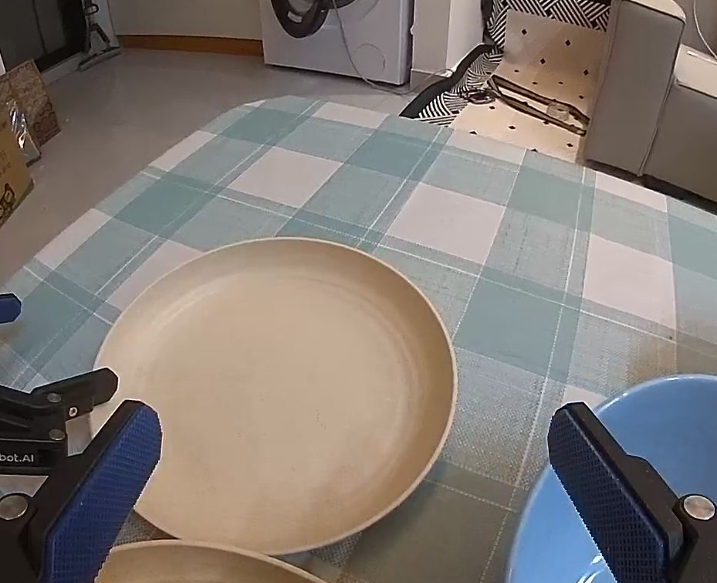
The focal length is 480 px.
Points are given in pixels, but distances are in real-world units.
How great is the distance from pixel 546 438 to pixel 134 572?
0.223 metres

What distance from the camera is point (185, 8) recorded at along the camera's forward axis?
208.3 centimetres

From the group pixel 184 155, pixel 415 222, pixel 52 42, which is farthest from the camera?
pixel 52 42

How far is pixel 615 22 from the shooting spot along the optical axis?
3.280 ft

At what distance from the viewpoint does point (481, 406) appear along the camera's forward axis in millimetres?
252

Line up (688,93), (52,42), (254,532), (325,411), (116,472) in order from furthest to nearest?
(52,42) > (688,93) > (325,411) > (254,532) > (116,472)

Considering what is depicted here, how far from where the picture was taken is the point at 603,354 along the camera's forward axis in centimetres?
27.3

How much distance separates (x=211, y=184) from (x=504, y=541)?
0.369 metres

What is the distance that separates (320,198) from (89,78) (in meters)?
2.512

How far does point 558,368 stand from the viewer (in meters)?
0.268

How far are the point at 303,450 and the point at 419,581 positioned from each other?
3.60 inches

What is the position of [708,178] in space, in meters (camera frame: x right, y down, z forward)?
(1.056, -0.324, 1.098)

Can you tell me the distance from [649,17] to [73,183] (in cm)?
185.2

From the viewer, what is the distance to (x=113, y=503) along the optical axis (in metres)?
0.081

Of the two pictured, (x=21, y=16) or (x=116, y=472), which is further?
(x=21, y=16)

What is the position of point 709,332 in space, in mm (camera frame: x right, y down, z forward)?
(265, 34, 282)

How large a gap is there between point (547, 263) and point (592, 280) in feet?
0.122

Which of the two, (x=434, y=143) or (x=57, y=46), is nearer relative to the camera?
(x=434, y=143)

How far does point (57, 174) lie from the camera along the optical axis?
4.663 feet

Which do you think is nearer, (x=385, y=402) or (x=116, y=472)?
(x=116, y=472)

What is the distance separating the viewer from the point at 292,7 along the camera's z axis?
1607 millimetres

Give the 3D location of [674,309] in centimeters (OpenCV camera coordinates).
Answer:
(23.9, 1.6, 29.8)

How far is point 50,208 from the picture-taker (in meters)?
1.283
